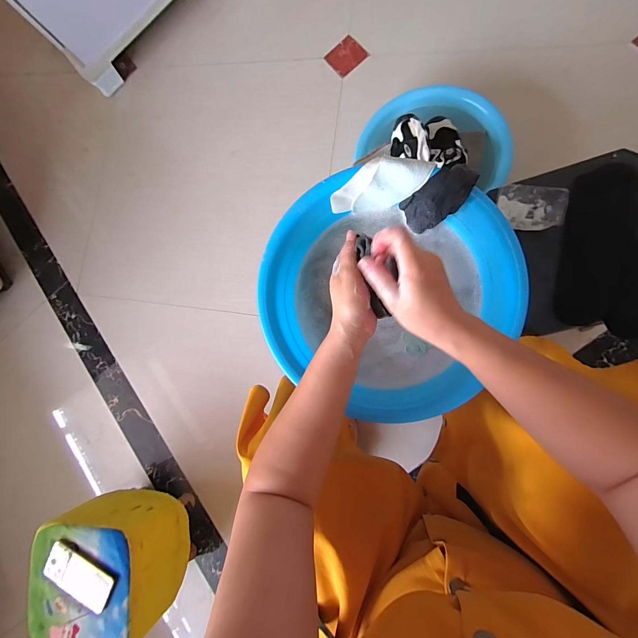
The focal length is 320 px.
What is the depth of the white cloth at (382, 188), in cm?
49.0
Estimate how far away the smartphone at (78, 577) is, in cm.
68.4
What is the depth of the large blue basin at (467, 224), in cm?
48.5
